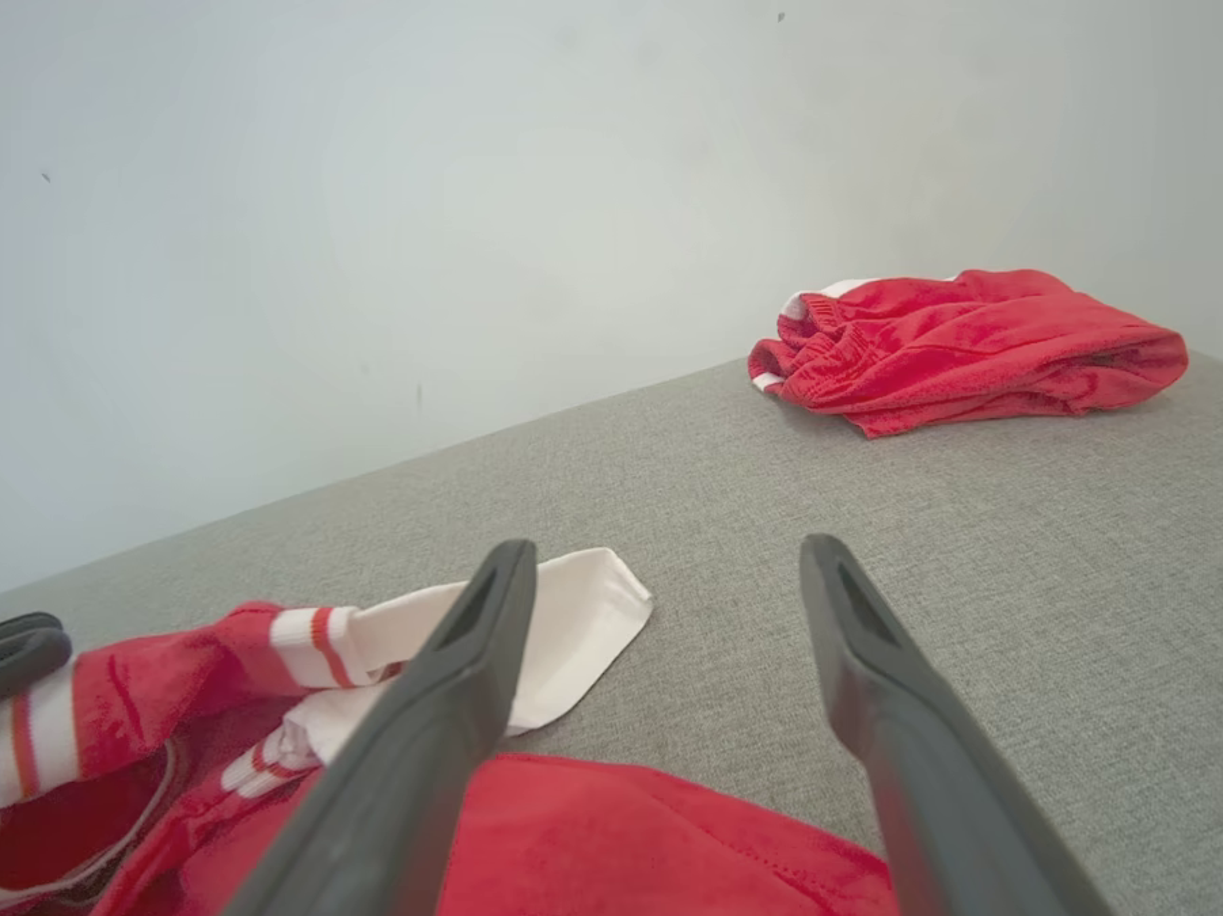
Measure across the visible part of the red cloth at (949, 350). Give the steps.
Actual span ≈ 20.7 cm
Edges: (750, 370), (1169, 330)
Span in pixels = √((1169 − 750)² + (370 − 330)²) = 421 px
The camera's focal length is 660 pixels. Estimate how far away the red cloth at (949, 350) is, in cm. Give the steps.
Distance from the camera = focal length × actual span ÷ span in pixels = 660 × 20.7 ÷ 421 = 32.5 cm
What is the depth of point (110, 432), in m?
0.574
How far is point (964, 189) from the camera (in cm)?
59.4
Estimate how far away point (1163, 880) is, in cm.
14.5
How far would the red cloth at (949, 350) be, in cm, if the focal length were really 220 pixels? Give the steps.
Distance from the camera = focal length × actual span ÷ span in pixels = 220 × 20.7 ÷ 421 = 10.8 cm
